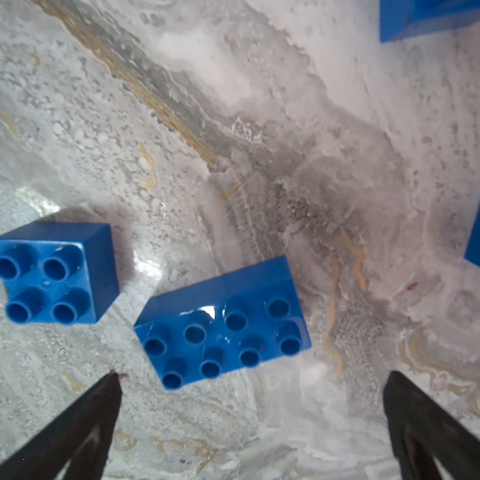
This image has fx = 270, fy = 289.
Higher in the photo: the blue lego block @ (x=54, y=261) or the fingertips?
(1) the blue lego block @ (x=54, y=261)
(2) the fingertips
(1) the blue lego block @ (x=54, y=261)
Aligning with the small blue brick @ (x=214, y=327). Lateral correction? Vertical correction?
Left by 1.4cm, up by 1.2cm
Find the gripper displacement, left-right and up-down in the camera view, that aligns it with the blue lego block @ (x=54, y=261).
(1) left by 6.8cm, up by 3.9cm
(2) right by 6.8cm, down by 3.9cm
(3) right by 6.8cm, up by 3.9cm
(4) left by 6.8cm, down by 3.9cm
(1) left by 6.8cm, up by 3.9cm
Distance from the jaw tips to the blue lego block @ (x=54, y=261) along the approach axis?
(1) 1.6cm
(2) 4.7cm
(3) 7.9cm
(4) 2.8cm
(1) 1.6cm
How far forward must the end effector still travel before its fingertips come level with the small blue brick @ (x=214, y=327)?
1.5cm
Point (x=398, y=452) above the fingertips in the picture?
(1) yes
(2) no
(2) no
